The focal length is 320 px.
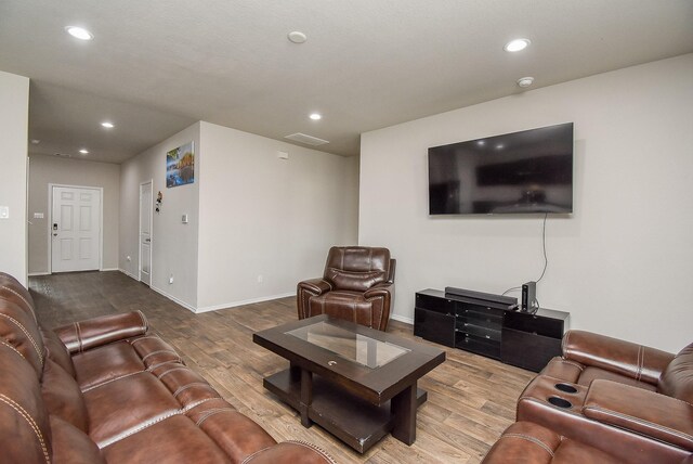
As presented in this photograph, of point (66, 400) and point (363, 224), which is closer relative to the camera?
point (66, 400)

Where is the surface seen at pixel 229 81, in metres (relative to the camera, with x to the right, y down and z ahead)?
(-1.13, -1.44, 3.11)

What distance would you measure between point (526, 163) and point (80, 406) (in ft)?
11.5

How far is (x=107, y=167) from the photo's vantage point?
7570mm

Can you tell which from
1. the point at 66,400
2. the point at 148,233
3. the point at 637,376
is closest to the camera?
the point at 66,400

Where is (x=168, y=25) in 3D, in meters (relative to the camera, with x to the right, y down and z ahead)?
(-1.22, -1.42, 2.23)

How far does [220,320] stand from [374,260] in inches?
81.2

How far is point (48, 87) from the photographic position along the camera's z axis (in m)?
3.32

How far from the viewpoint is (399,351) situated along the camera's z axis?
2.07 metres

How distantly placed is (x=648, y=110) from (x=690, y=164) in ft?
1.74

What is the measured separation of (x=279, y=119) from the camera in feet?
13.8

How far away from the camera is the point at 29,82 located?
3170 millimetres

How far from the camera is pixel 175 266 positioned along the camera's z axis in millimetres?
4938

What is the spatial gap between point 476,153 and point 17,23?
152 inches

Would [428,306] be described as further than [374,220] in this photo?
No

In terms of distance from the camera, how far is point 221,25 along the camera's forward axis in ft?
7.29

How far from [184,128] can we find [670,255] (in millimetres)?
5612

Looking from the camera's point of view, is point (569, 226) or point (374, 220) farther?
point (374, 220)

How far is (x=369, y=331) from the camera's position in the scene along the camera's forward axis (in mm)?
2473

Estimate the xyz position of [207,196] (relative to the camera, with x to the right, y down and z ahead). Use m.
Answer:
(-1.90, -0.48, 4.43)

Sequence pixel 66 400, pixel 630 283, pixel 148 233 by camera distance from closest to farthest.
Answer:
1. pixel 66 400
2. pixel 630 283
3. pixel 148 233

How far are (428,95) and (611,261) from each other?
227cm

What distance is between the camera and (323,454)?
1.00m
